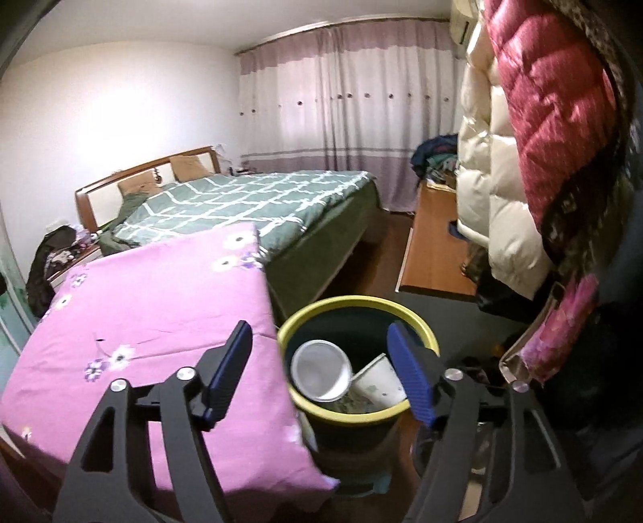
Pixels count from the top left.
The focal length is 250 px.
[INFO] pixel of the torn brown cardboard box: No torn brown cardboard box in view
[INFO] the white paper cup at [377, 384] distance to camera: 0.39 meters
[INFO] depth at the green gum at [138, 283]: Not found
